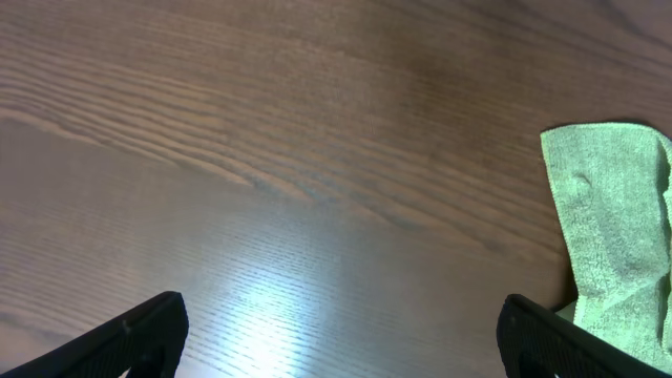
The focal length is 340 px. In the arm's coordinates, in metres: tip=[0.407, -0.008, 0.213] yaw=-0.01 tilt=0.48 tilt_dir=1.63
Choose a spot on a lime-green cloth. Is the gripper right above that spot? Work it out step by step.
Lime-green cloth: at (607, 158)
Where the gripper would land: (345, 232)
Gap right in the picture ≈ 0.235 m
Gap up in the picture ≈ 0.069 m
Picture right, in the arm's axes = (cos(yaw), sin(yaw)) = (cos(-0.01), sin(-0.01)) = (1.000, -0.010)
Picture up, in the arm's axes = (-sin(yaw), cos(yaw)) = (0.010, 1.000)
Move = gap right * picture right + gap up * picture up = 0.235 * (1.000, -0.010) + 0.069 * (0.010, 1.000) = (0.236, 0.067) m
Goal = tip + move = (0.407, -0.008) + (0.236, 0.067) = (0.643, 0.059) m
Distance to move = sqrt(0.236^2 + 0.067^2) = 0.245 m
Lined up (within 0.02 m)? 0.245 >= 0.02, so no
